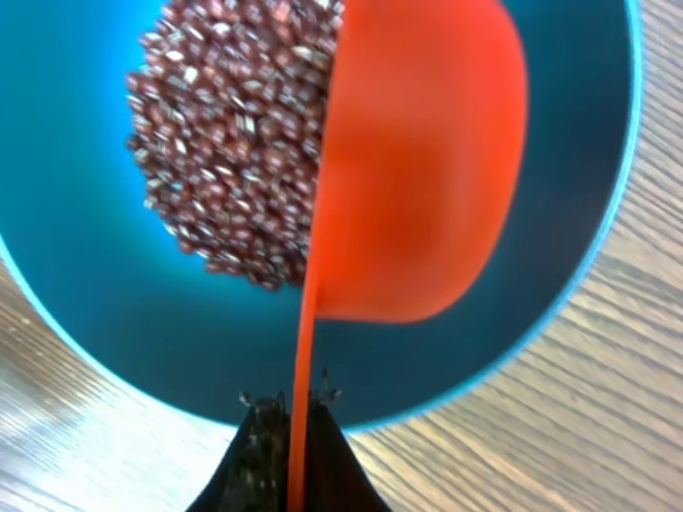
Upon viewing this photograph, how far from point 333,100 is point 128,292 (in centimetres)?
9.2

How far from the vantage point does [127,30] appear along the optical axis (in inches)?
5.95

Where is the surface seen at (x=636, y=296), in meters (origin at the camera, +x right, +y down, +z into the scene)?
(0.131, 0.018, 0.217)

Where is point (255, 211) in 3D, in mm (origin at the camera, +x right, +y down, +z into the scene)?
(-31, -16, 166)

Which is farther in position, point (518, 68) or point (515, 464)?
point (515, 464)

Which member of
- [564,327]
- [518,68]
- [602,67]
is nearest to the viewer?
[602,67]

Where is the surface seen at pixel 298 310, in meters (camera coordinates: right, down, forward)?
(-0.017, 0.021, 0.173)

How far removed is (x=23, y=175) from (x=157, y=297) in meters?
0.057

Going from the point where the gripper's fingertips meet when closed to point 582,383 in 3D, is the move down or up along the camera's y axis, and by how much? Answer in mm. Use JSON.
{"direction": "down", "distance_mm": 25}

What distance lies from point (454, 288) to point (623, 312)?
0.118 metres

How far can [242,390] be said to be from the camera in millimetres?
139

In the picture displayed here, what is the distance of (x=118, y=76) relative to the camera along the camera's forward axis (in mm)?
156

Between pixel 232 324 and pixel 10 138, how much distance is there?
91 millimetres

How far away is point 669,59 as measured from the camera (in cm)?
19.7

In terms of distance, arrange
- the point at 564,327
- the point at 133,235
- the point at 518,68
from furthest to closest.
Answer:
the point at 564,327, the point at 133,235, the point at 518,68

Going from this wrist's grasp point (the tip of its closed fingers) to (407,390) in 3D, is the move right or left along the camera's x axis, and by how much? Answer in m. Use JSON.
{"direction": "right", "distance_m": 0.027}

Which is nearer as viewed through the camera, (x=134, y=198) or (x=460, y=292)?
(x=460, y=292)

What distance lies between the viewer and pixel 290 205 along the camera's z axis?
162mm

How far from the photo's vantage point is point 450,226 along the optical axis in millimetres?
147

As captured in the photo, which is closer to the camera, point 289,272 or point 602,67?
point 602,67

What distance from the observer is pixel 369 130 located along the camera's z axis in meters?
0.144

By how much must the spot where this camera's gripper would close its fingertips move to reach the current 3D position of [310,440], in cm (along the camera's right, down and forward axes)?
(0.4, -0.6, -2.2)

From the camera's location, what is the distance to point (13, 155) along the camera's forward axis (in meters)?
0.125

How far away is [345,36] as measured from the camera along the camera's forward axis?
5.58 inches

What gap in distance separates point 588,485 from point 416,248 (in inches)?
6.92

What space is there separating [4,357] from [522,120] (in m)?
0.280

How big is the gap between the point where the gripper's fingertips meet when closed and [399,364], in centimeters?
5.0
